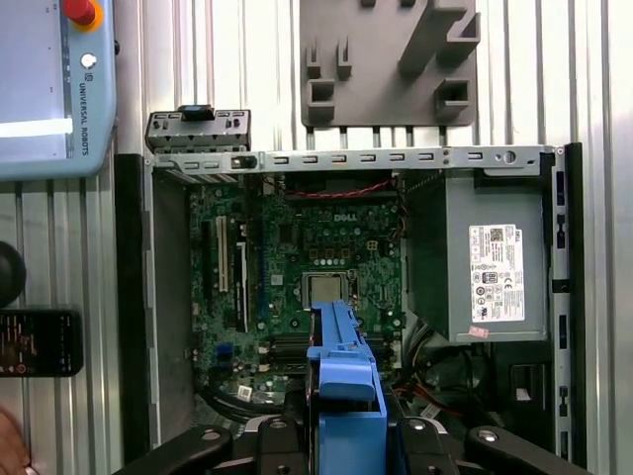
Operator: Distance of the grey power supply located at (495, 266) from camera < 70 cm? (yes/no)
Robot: Yes.
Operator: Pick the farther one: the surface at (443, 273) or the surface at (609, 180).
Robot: It's the surface at (609, 180).
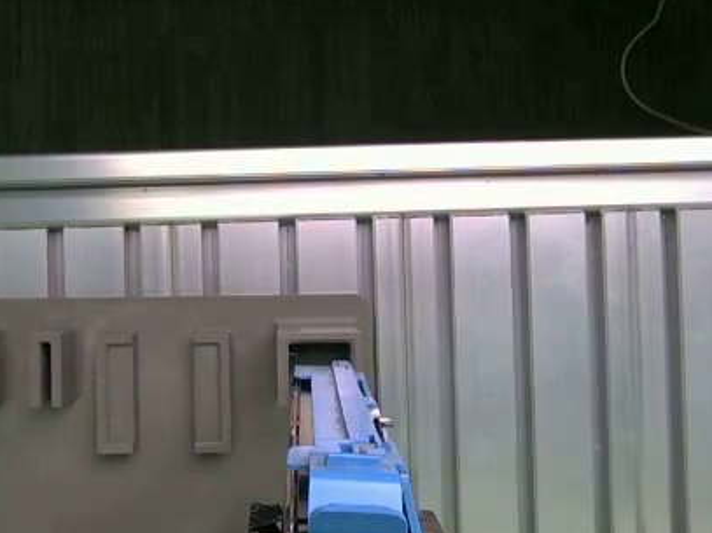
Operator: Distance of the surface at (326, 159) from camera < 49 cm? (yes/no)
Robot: Yes.
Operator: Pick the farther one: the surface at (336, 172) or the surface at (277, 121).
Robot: It's the surface at (277, 121).
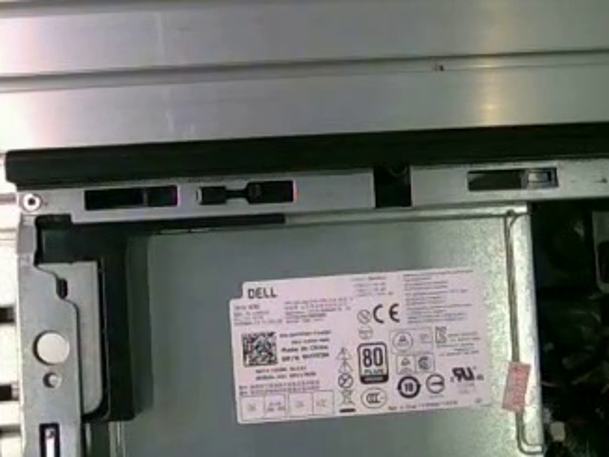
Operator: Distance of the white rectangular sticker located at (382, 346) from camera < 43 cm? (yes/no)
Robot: Yes.
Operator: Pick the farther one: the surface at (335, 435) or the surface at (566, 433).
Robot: It's the surface at (566, 433).
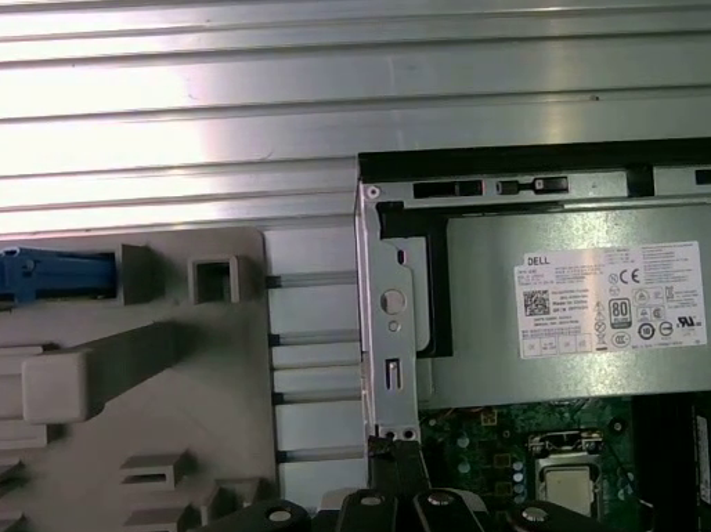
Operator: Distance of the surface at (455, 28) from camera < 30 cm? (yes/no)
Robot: No.
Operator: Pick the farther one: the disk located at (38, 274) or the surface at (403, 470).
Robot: It's the disk located at (38, 274).
